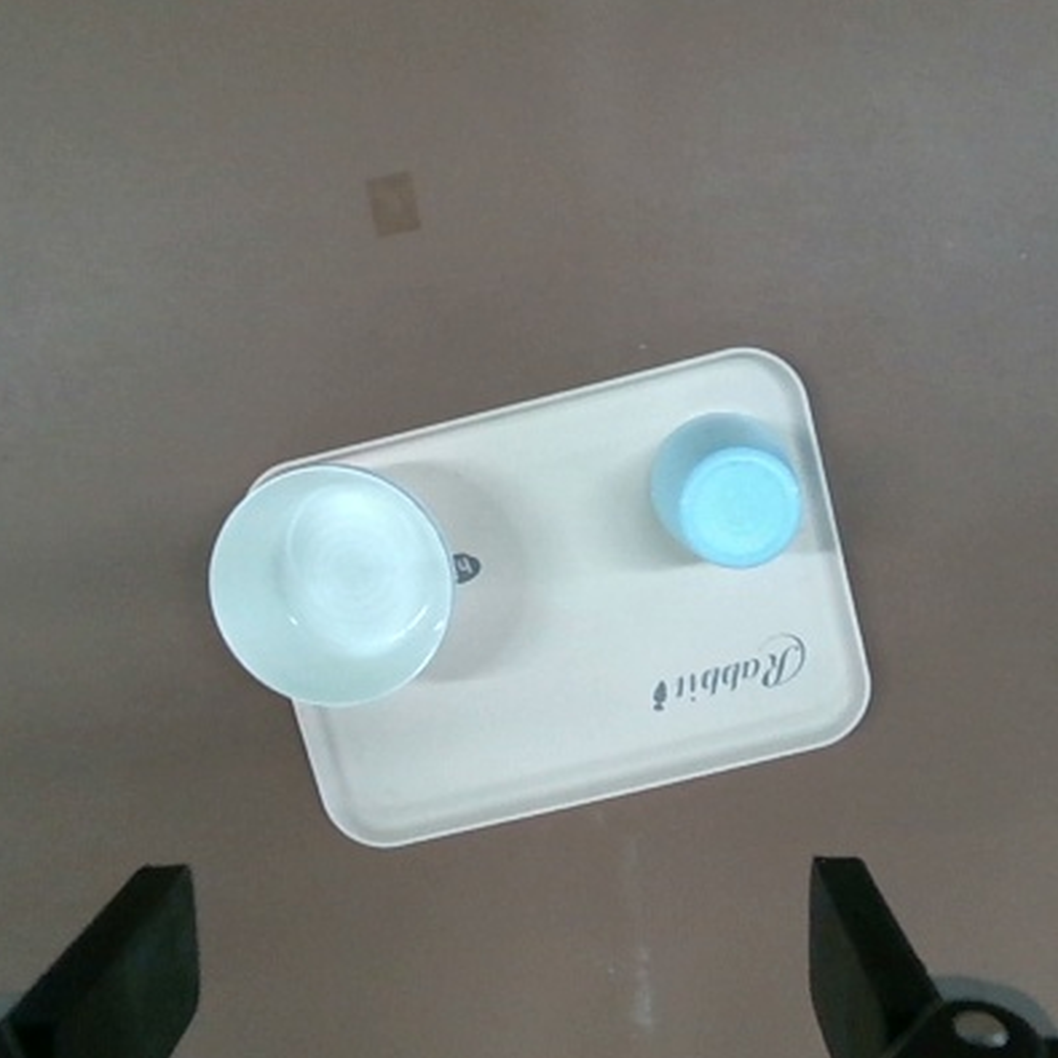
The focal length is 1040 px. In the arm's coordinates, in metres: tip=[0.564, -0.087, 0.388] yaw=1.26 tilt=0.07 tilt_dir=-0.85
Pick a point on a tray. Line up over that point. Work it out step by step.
Tray: pixel (593, 759)
Going straight down, the gripper lands at: (581, 495)
Offset right in the picture ≈ 0.004 m
Offset up in the picture ≈ -0.146 m
Picture right, in the arm's axes = (cos(yaw), sin(yaw)) = (cos(1.26), sin(1.26)) = (0.306, 0.952)
Picture up, in the arm's axes = (-sin(yaw), cos(yaw)) = (-0.952, 0.306)
Move = offset right × picture right + offset up × picture up = 0.004 × (0.306, 0.952) + (-0.146) × (-0.952, 0.306) = (0.140, -0.041) m
New position = tip + move = (0.564, -0.087) + (0.140, -0.041) = (0.704, -0.128) m
Distance to move = √(0.140² + (-0.041)²) = 0.146 m
Lined up already (within 0.02 m)? 0.146 ≥ 0.02, so no
